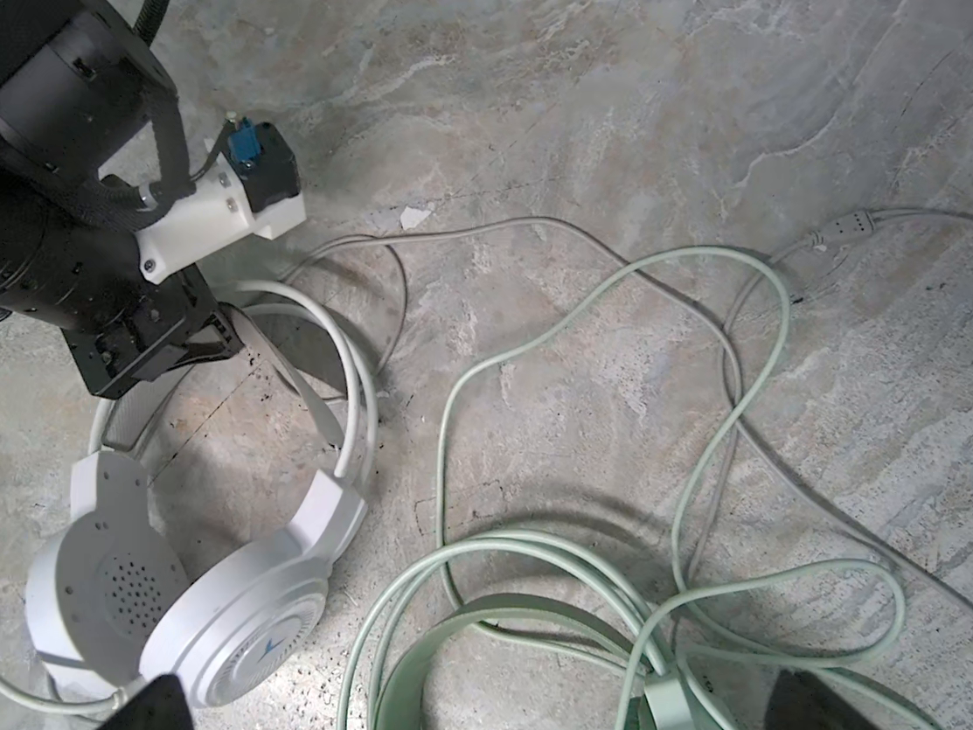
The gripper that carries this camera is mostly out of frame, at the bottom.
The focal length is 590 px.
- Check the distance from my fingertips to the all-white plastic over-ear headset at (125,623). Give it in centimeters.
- The separation between the fingertips and the all-white plastic over-ear headset at (125,623) measures 30.6 cm.
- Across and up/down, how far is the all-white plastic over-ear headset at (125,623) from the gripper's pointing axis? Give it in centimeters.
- To line the gripper up with the all-white plastic over-ear headset at (125,623) in its own frame, it should move 18.9 cm to the left and 17.2 cm down.
